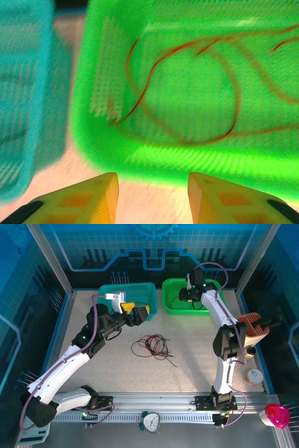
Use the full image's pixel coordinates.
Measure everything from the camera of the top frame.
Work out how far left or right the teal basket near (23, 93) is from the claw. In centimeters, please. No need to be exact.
left by 24

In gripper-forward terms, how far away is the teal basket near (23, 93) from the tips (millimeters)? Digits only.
248

